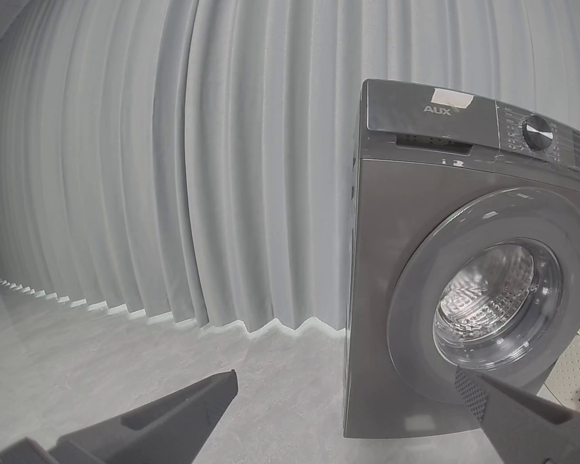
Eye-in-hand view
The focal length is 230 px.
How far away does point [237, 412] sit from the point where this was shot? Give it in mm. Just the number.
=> 623
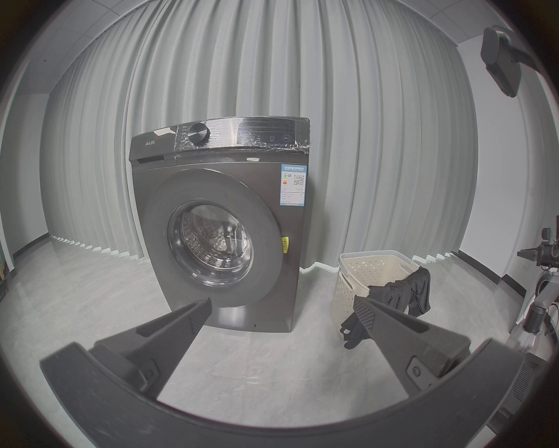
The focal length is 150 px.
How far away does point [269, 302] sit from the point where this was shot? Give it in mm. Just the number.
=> 533
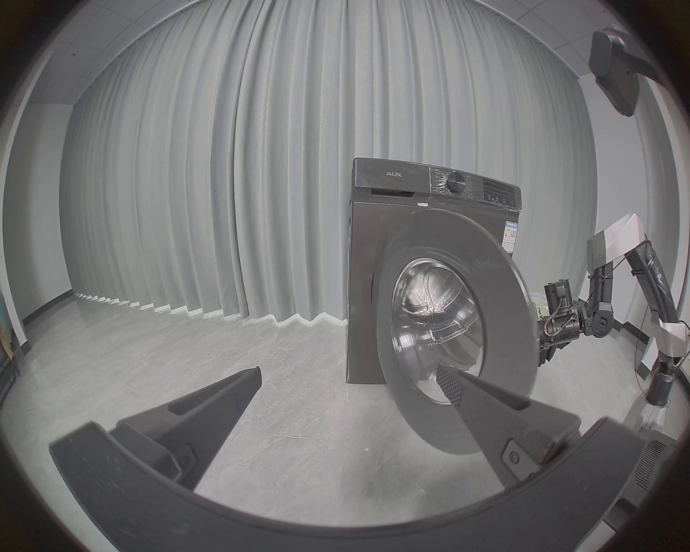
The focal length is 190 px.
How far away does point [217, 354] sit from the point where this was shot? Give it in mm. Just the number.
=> 840
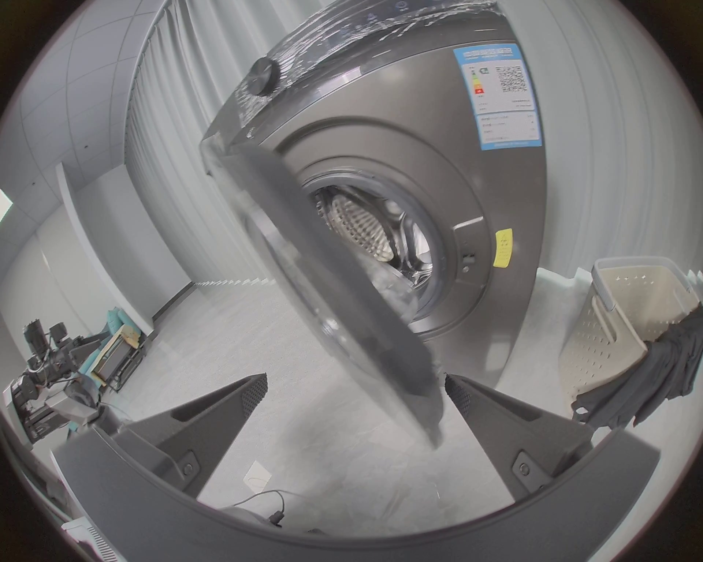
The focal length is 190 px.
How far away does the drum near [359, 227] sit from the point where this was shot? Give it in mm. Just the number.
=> 647
